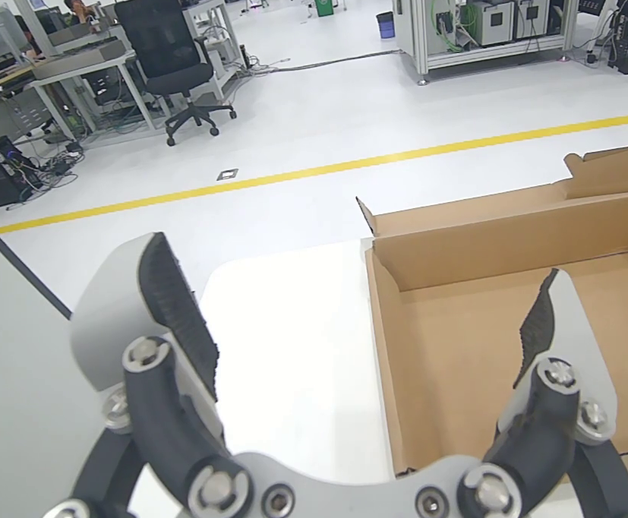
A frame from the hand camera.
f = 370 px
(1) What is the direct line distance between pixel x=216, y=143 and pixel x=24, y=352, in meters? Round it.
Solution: The distance is about 2.52 m.
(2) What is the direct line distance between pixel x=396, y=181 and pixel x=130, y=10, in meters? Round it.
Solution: The distance is about 2.43 m.
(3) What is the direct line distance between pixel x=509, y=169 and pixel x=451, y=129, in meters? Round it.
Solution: The distance is about 0.57 m.
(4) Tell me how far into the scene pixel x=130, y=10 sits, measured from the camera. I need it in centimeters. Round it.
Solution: The camera is 269 cm from pixel x=130, y=10.
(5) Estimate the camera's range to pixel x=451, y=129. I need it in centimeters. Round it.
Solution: It's about 214 cm away.
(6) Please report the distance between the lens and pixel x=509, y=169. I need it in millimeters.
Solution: Looks like 1713 mm.
